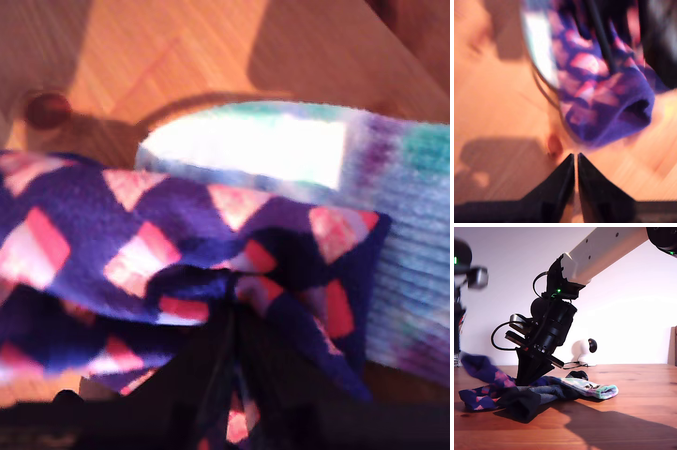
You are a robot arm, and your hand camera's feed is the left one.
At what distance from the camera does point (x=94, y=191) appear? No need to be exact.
It's 114 mm away.
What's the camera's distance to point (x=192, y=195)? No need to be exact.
Estimated at 111 mm.
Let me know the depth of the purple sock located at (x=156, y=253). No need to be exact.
Roughly 110 mm from the viewpoint.
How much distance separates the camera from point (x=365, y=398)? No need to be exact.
Roughly 102 mm from the viewpoint.
